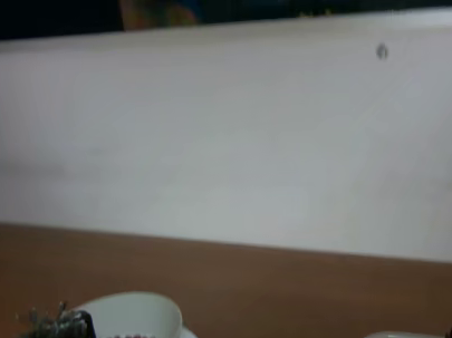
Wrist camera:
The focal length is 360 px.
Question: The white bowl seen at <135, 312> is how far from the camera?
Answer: 37 centimetres

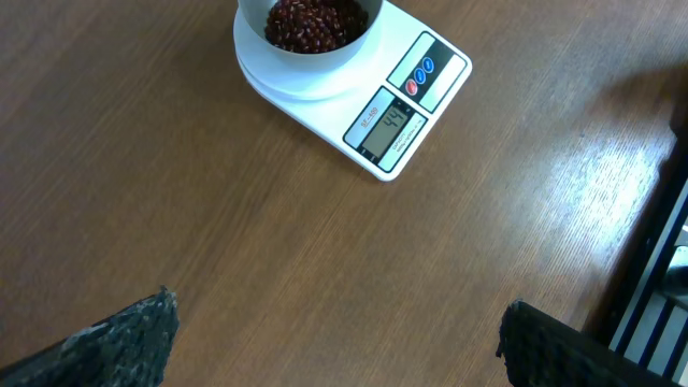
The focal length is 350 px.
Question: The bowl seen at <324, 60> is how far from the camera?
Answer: 28 centimetres

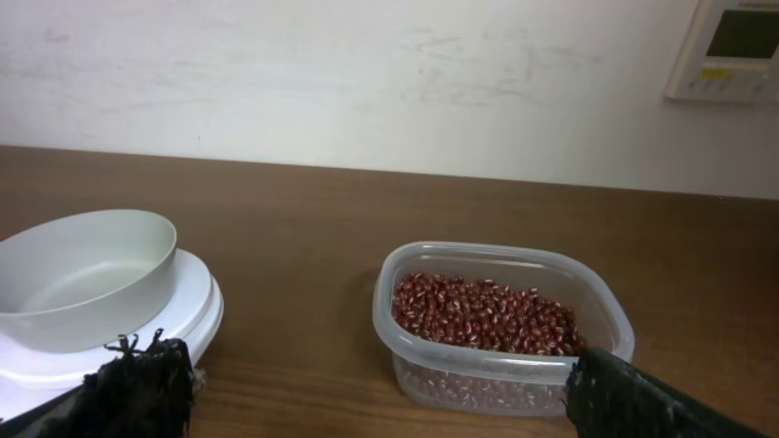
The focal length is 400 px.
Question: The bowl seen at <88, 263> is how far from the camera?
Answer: 31 centimetres

